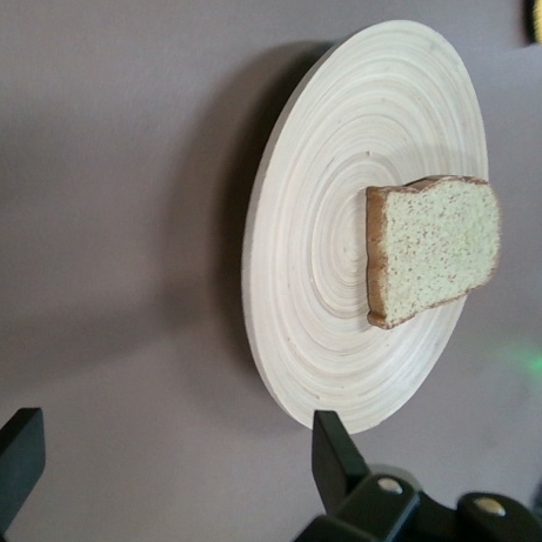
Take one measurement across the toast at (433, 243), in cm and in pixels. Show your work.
Real span ≈ 11.4 cm
Opposite edges: (433, 175), (433, 307)
Span in the image = 307 − 175 = 132 px
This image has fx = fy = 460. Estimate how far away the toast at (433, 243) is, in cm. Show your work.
Depth = focal length × real span ÷ span in the image = 460 × 11.4 ÷ 132 = 39.7 cm
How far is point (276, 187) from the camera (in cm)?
26.8
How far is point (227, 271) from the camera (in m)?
0.300
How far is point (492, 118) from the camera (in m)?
0.513
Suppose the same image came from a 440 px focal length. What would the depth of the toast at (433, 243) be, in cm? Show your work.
Depth = focal length × real span ÷ span in the image = 440 × 11.4 ÷ 132 = 38.0 cm
